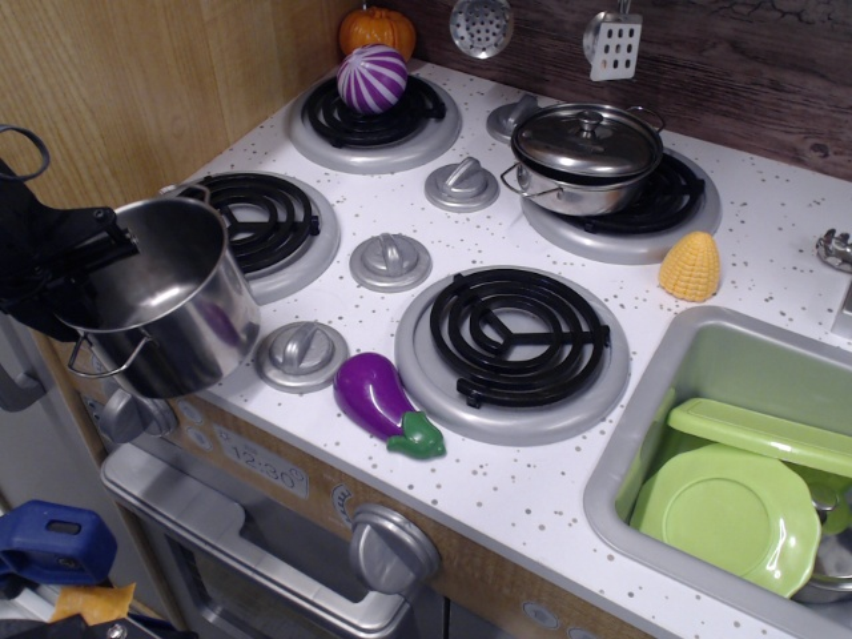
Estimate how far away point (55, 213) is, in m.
0.397
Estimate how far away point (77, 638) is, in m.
0.212
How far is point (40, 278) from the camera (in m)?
0.403
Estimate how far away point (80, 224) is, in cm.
39.1
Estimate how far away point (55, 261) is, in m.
0.397
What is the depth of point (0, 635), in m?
0.261
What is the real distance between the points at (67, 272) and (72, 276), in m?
0.003
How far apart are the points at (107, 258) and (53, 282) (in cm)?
2.8
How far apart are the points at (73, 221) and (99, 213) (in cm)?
1.3
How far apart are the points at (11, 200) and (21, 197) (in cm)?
1.4
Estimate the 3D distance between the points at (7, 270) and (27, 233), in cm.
2.1
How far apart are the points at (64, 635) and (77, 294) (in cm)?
23.2
